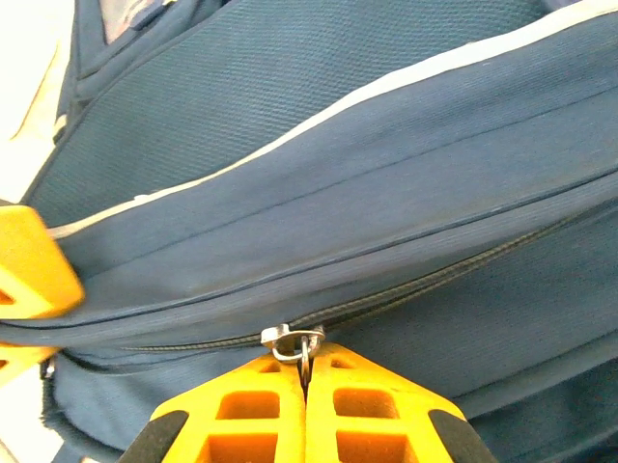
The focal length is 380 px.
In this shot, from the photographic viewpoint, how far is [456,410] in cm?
6.4

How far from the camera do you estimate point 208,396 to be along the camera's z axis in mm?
68

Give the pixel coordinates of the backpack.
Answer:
[386,145]

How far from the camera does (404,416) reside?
62mm

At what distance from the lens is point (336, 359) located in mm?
84

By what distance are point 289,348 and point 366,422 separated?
1.30 inches

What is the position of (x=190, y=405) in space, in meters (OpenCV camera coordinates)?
(-0.021, 0.030, 0.065)

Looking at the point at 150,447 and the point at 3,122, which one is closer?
the point at 150,447

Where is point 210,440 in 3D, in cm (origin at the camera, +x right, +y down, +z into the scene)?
(-1.6, 3.3, 5.9)

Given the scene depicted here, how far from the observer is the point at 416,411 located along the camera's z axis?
0.063 meters

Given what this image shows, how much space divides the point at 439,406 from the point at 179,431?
1.70 inches

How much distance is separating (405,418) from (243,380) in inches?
1.23

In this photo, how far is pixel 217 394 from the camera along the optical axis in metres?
0.069

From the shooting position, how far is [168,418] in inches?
2.40

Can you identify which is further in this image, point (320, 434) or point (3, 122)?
point (3, 122)

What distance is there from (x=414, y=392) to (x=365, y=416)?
12 millimetres

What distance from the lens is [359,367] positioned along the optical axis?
0.079 meters
